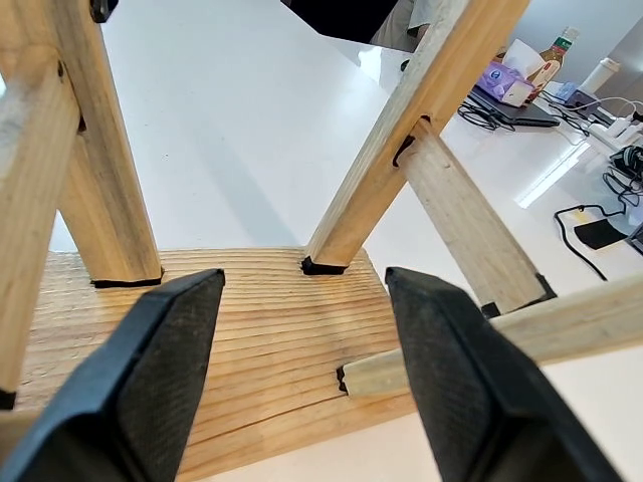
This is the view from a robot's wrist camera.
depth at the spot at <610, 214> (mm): 596
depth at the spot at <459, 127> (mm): 643
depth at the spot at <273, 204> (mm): 302
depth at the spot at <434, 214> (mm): 153
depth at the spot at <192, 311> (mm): 78
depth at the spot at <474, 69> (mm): 150
